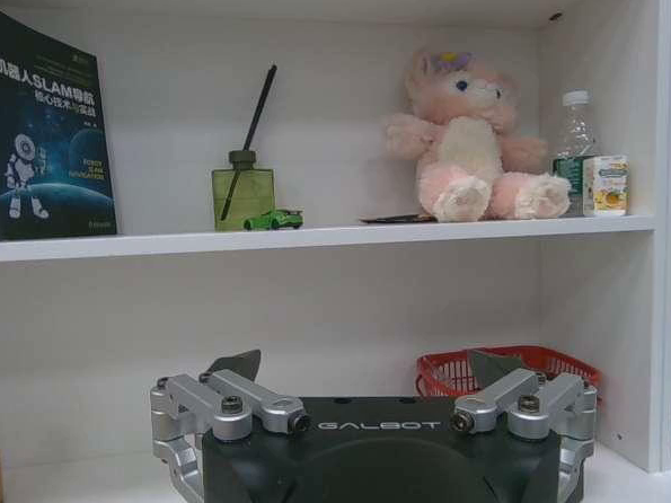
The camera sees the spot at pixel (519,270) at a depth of 31.0 in.
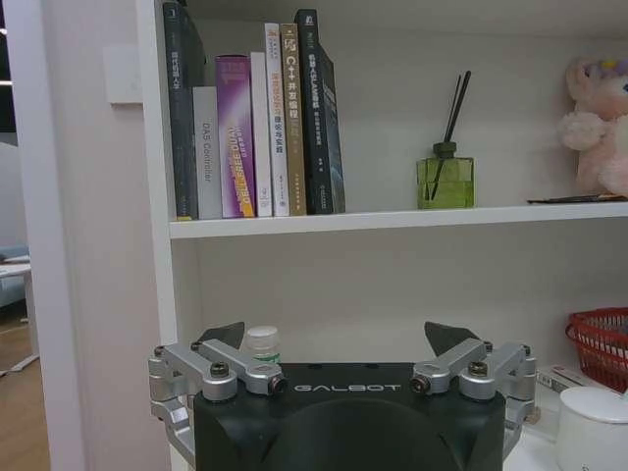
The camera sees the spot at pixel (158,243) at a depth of 16.4 in.
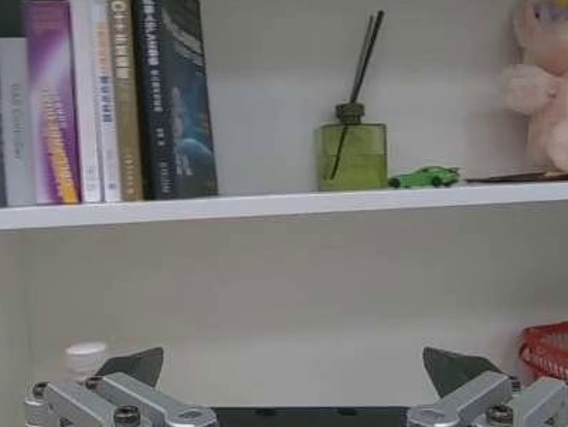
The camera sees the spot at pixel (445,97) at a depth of 33.0 in.
